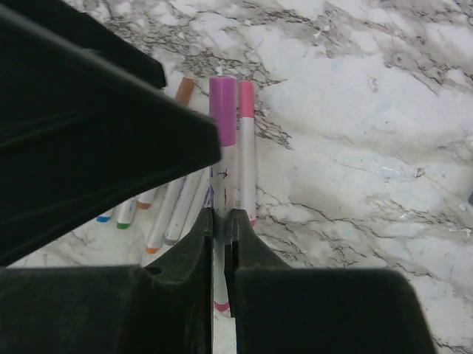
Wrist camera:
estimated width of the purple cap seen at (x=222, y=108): 12 mm
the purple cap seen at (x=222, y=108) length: 30 mm
